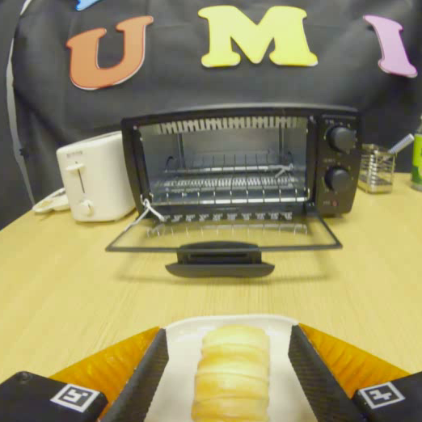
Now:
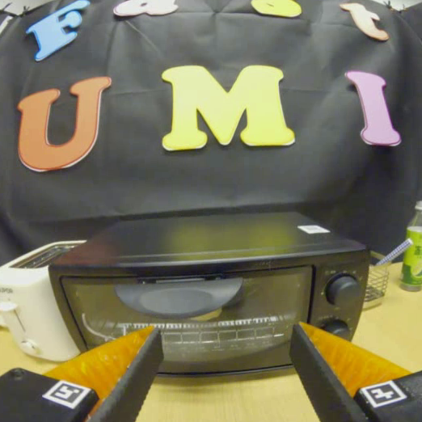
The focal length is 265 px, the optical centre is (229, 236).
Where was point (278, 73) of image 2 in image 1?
[302, 13]
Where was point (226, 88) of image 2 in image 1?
[255, 22]
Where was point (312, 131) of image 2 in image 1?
[333, 57]
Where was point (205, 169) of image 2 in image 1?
[240, 81]
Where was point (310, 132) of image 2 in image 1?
[332, 57]
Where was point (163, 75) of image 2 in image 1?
[199, 13]
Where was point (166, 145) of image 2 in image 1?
[205, 62]
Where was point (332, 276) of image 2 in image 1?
[331, 125]
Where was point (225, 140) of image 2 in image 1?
[256, 59]
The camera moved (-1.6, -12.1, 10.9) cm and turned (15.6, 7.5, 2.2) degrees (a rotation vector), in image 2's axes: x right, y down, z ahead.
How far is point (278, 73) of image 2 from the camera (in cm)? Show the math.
In image 1: (302, 13)
Lens distortion: too large to triangulate
Estimated depth ≈ 63.1 cm
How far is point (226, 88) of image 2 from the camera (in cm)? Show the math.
In image 1: (255, 22)
Lens distortion: too large to triangulate
Estimated depth ≈ 62.1 cm
